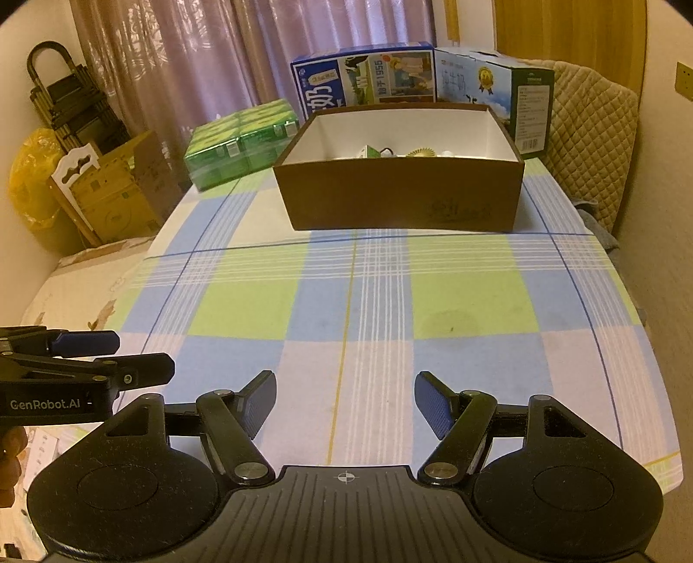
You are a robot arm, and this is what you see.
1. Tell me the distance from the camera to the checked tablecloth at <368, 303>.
0.390 m
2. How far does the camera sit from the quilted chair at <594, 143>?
0.603 m
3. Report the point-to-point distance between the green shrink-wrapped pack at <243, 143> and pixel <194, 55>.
1.214 m
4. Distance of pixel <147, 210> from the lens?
1.114 m
